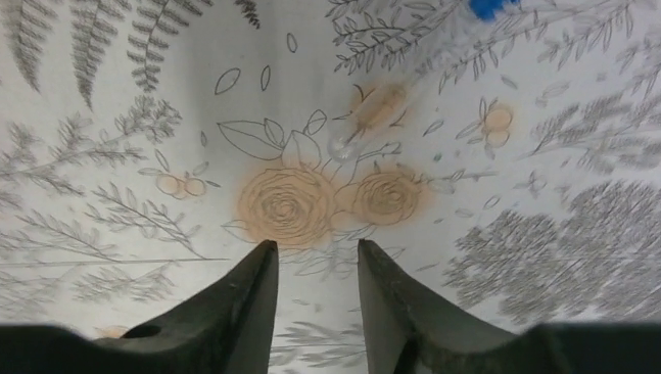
- the spot at pixel (296, 104) camera depth: 16 centimeters
- depth reading for the spot at pixel (162, 309): 21 centimeters
- distance from camera to the spot at pixel (329, 128): 16 centimeters
- closer: the spot at pixel (160, 343) or the spot at pixel (291, 183): The spot at pixel (160, 343)
